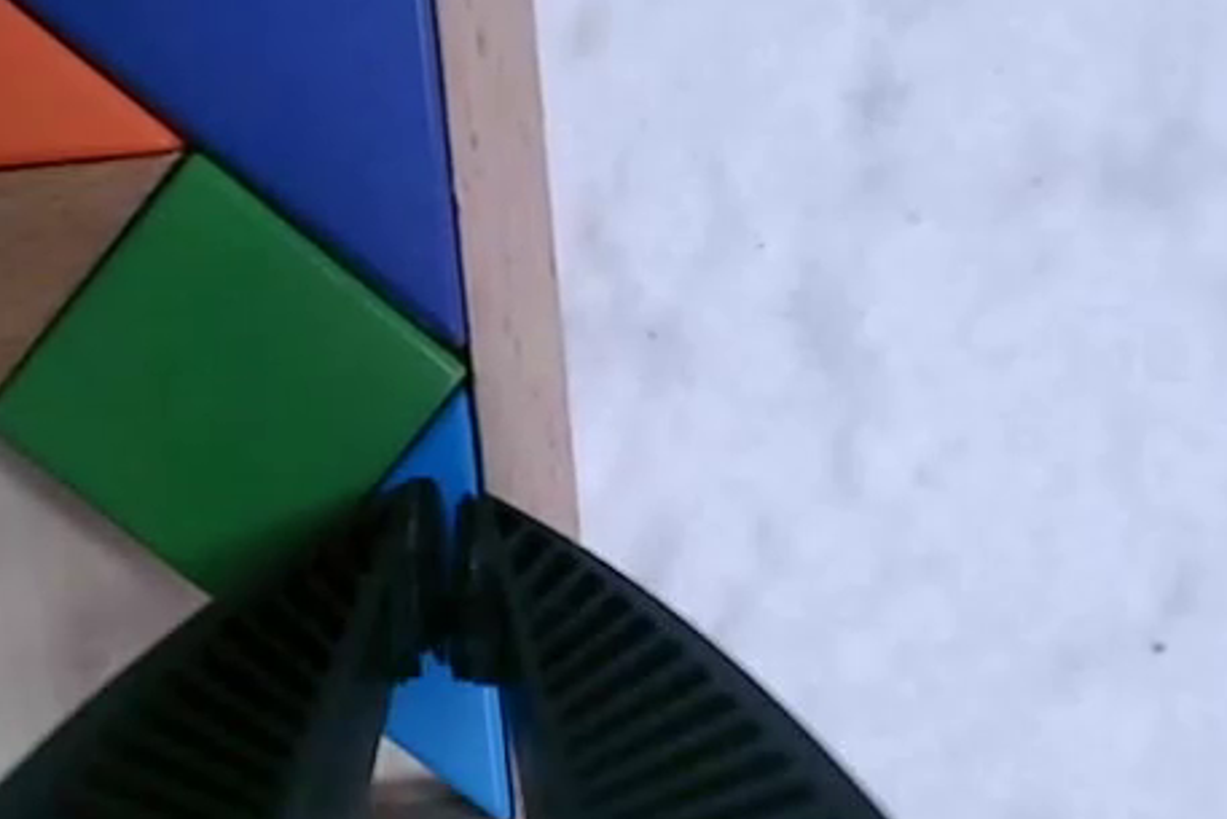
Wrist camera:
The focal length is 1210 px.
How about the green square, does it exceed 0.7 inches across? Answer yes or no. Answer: Yes
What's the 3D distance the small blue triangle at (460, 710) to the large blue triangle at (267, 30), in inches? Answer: 3.0
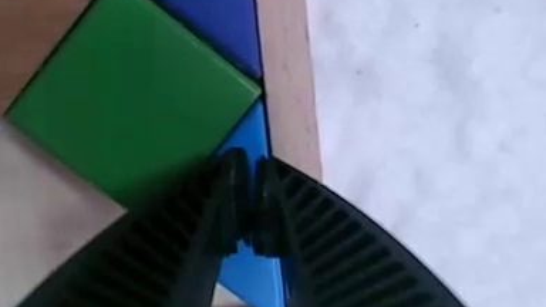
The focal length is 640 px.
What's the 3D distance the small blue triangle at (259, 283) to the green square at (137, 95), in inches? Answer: 1.9
